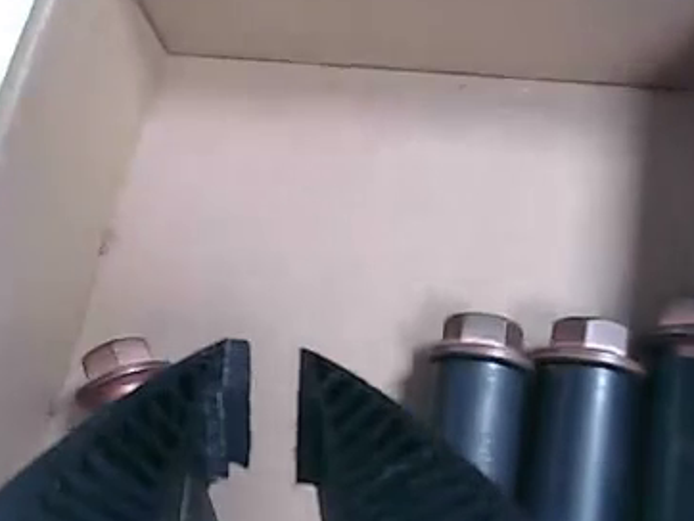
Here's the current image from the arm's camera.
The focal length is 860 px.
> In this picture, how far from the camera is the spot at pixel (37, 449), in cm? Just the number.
18.2
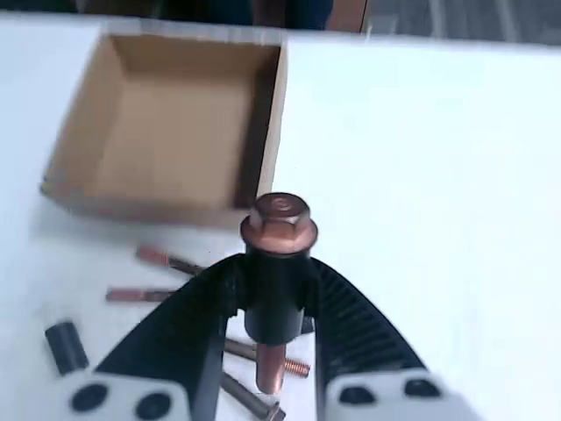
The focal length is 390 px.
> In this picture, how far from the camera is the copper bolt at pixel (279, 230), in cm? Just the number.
11.5
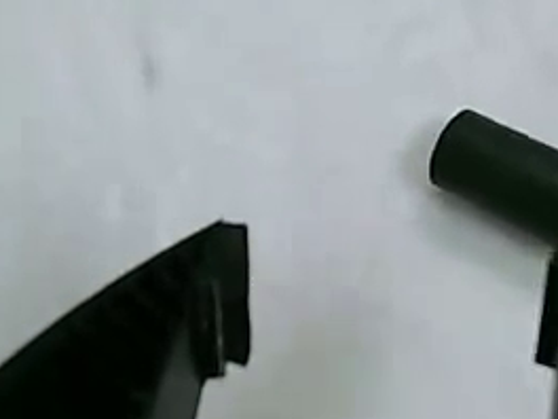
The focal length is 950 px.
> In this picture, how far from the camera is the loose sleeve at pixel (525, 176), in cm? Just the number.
18.3
